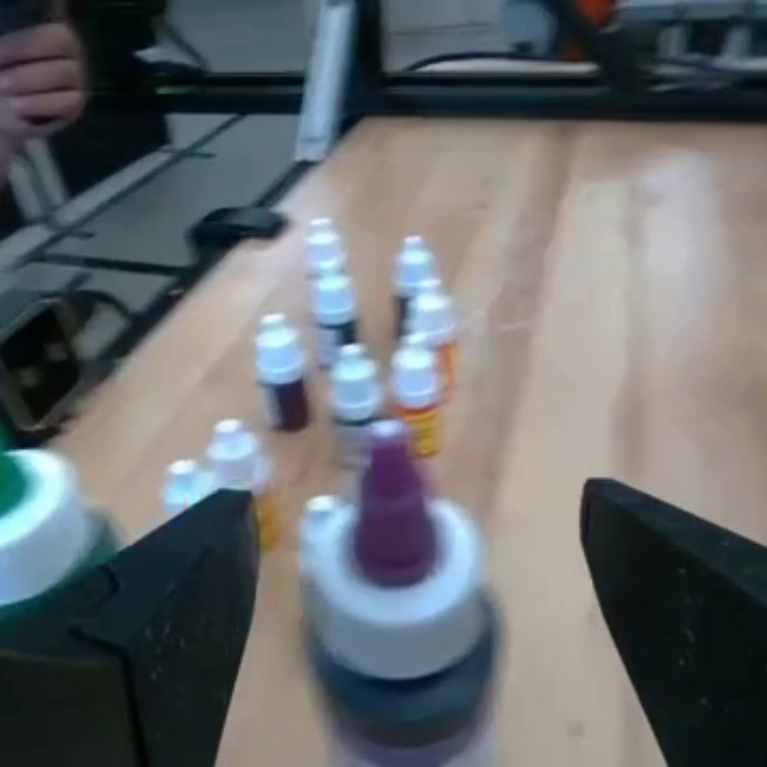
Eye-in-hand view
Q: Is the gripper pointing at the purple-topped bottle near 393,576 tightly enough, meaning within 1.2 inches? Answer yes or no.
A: yes
